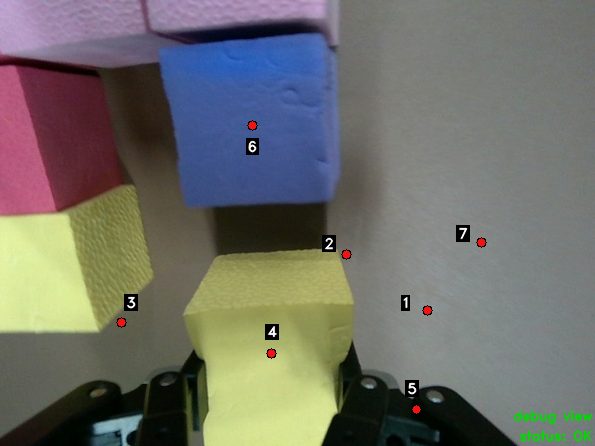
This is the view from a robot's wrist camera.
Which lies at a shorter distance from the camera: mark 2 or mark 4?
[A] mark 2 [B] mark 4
B
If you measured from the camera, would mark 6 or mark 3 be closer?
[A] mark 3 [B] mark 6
B
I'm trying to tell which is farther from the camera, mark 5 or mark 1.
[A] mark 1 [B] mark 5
A
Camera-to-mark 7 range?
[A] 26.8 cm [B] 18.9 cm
B
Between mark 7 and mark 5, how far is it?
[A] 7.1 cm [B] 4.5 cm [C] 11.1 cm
C
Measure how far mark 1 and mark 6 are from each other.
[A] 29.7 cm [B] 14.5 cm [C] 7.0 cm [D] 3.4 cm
B
